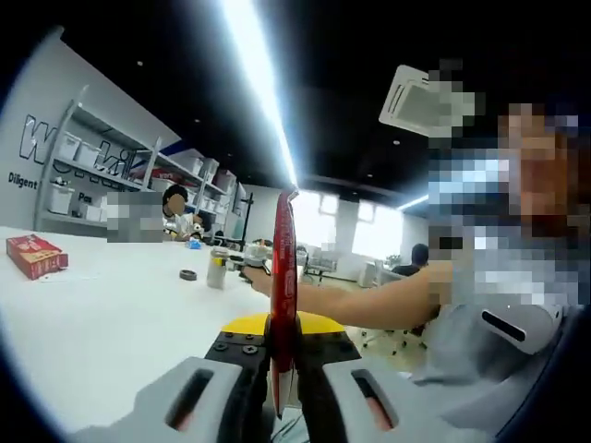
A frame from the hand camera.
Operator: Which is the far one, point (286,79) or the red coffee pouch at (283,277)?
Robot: Point (286,79) is the more distant one.
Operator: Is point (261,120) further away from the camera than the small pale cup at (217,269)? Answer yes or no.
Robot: Yes
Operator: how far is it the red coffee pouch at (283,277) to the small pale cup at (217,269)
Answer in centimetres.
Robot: Roughly 68.9 centimetres in a straight line.
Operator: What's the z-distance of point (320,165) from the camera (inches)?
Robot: 155.8 inches or so.
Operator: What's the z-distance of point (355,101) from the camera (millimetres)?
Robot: Around 1902 millimetres.
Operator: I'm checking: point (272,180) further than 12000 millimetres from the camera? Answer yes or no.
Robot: No
